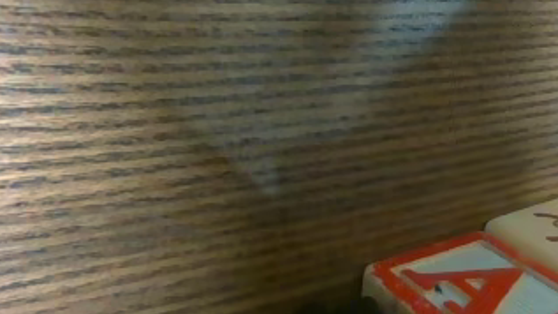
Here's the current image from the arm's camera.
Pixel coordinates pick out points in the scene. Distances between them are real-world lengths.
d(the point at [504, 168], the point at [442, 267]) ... 1.0 inches
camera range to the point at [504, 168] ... 4.3 inches
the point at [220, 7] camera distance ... 2.9 inches
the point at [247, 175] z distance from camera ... 3.3 inches
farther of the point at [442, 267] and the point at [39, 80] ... the point at [442, 267]
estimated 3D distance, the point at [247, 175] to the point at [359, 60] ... 1.0 inches
